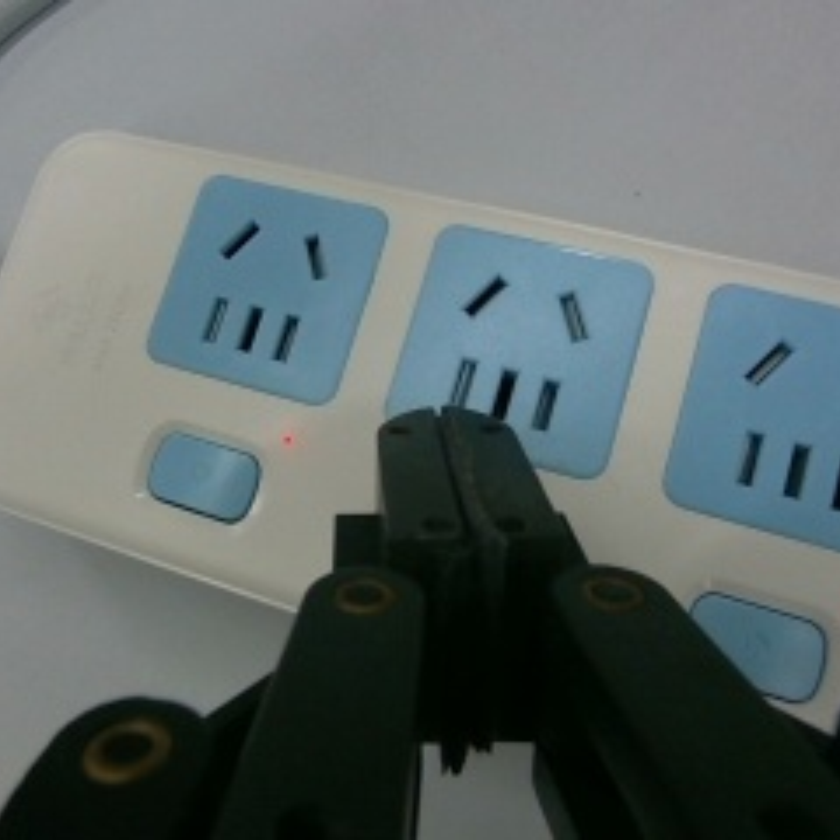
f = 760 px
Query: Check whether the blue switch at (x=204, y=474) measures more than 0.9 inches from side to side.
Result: No
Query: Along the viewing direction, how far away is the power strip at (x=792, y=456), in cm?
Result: 10.6 centimeters
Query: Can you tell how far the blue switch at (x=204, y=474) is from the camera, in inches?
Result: 4.8 inches
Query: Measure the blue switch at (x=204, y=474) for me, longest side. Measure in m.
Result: 0.018 meters
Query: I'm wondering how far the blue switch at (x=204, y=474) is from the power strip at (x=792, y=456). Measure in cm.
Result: 8.7 centimeters
